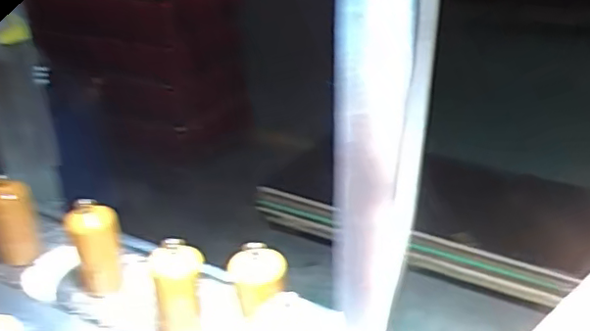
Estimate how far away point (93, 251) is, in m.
1.121
